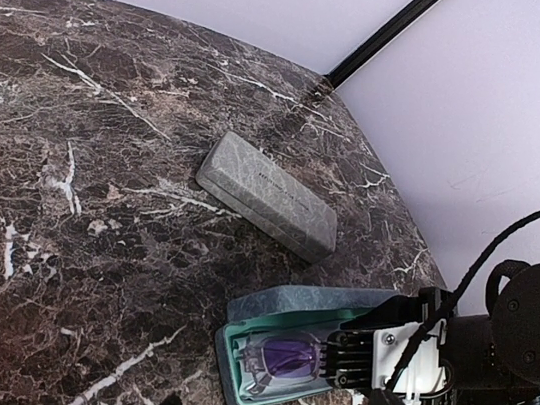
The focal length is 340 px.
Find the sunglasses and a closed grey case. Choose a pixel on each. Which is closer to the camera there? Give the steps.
Sunglasses: pixel (281, 357), depth ≈ 25.5 cm
Closed grey case: pixel (266, 196), depth ≈ 32.4 cm
Compare the depths: 25.5 < 32.4
Closer: sunglasses
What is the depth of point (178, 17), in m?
0.495
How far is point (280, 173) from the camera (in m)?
0.359
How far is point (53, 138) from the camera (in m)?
0.238
